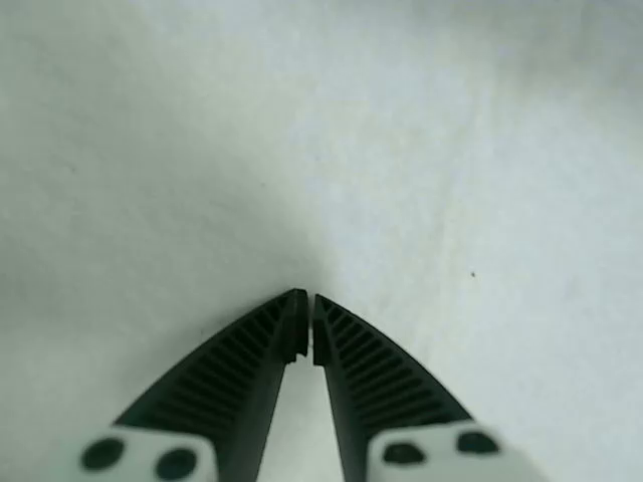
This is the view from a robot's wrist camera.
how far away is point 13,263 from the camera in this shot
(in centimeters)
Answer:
11.1
